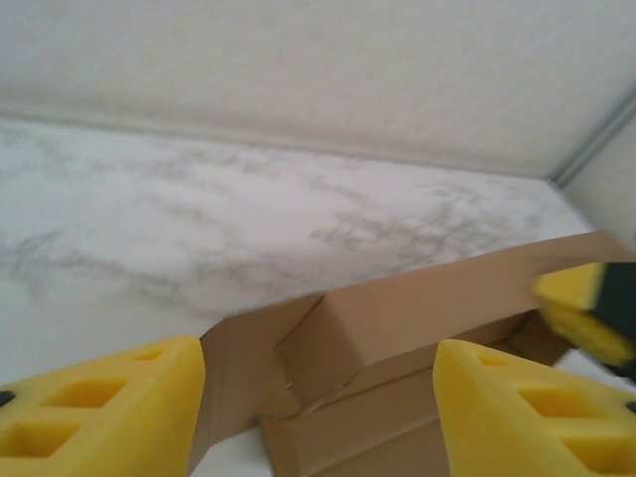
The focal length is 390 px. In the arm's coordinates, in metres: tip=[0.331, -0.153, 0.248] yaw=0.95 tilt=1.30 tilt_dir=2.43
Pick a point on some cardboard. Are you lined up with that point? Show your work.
Cardboard: at (296, 362)
Where the gripper would land if it went straight down: below the image
Error right in the image ≈ 0.024 m
Error up in the image ≈ 0.060 m
Image right, in the arm's axes = (cos(yaw), sin(yaw)) = (cos(0.95), sin(0.95)) = (0.582, 0.813)
Image up, in the arm's axes = (-sin(yaw), cos(yaw)) = (-0.813, 0.582)
Move = error right · image right + error up · image up = 0.024 · (0.582, 0.813) + 0.060 · (-0.813, 0.582) = (-0.035, 0.054) m
New position = tip + move = (0.331, -0.153) + (-0.035, 0.054) = (0.296, -0.099) m
Length of the move = √((-0.035)² + 0.054²) = 0.064 m
Lined up (within 0.02 m)? 0.064 ≥ 0.02, so no
